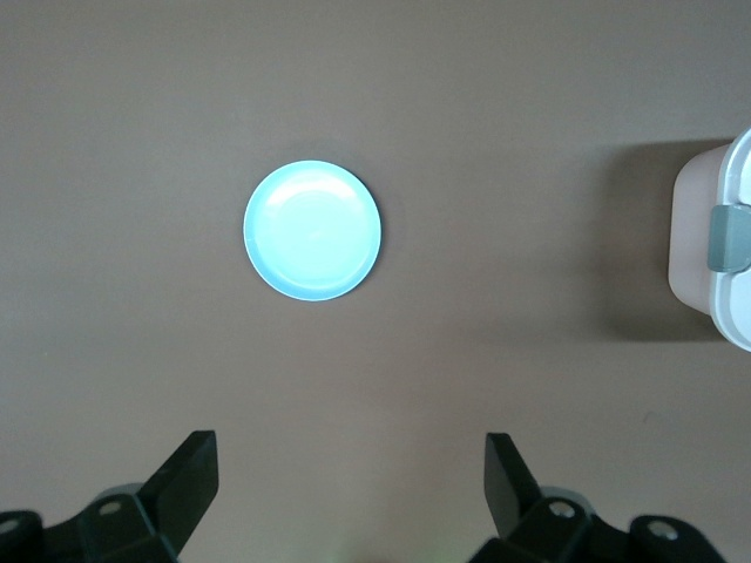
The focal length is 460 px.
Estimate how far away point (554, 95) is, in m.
0.567
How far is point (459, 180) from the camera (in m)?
0.593
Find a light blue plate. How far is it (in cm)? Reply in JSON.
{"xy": [311, 228], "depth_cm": 61.4}
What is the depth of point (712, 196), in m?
0.456
